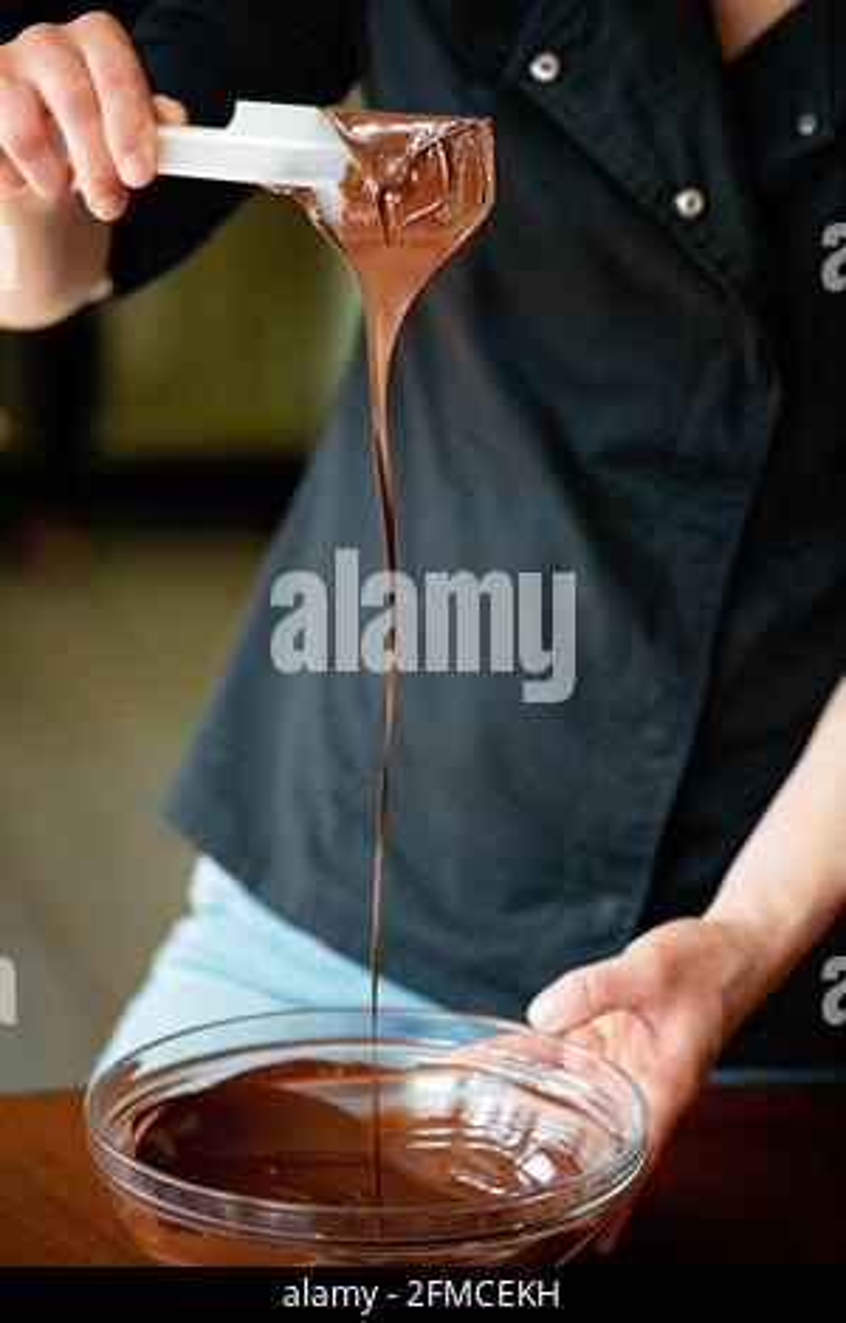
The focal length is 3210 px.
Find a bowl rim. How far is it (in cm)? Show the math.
Pixel: (339, 1214)
Edge pixels: (91, 1135), (644, 1129)
Apparent size = sqrt((644 - 91)**2 + (1135 - 1129)**2) = 553 px
Real size ~ 22.7 cm
Depth = focal length * real size / apparent size = 3210 * 22.7 / 553 = 131.8 cm
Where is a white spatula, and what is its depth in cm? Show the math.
Pixel: (258, 148)
Edge pixels: (159, 150), (345, 148)
Apparent size = sqrt((345 - 159)**2 + (150 - 148)**2) = 186 px
Real size ~ 8.1 cm
Depth = focal length * real size / apparent size = 3210 * 8.1 / 186 = 139.8 cm
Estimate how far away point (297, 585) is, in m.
1.937
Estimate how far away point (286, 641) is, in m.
1.928
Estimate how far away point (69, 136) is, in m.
1.447
